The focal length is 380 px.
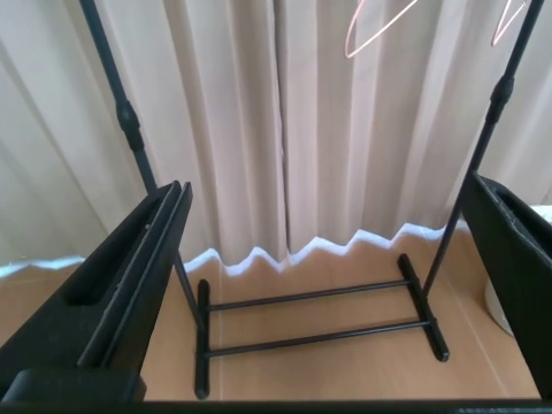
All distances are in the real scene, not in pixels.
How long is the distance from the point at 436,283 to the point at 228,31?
108.1 cm

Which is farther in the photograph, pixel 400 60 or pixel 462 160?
pixel 462 160

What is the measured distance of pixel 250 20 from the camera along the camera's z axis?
853 millimetres

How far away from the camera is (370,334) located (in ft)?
3.994

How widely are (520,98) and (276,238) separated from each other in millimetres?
884

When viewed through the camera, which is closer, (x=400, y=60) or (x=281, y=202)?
(x=400, y=60)

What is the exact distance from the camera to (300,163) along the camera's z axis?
1.140 meters

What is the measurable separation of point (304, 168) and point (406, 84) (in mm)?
378

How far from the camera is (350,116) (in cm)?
103.5

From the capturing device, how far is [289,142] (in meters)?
1.057

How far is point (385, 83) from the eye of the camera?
103.3 centimetres

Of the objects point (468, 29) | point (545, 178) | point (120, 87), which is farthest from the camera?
point (545, 178)

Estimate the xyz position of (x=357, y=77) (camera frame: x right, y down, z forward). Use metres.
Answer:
(0.212, -0.337, 0.971)

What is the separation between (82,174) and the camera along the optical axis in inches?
45.44

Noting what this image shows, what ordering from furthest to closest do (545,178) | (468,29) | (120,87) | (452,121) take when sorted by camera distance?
1. (545,178)
2. (452,121)
3. (468,29)
4. (120,87)

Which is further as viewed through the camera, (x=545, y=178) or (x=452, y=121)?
(x=545, y=178)

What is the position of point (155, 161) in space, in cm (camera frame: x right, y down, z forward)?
(-34.8, -13.3, 111.9)

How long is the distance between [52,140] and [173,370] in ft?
2.500

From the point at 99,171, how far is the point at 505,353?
137.3 centimetres

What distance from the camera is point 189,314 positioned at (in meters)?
1.322

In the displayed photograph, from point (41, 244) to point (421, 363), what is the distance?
134.8cm

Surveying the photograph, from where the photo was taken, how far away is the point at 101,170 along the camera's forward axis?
115.3 cm

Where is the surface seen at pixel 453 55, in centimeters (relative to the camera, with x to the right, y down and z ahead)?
(49.2, -42.0, 101.4)
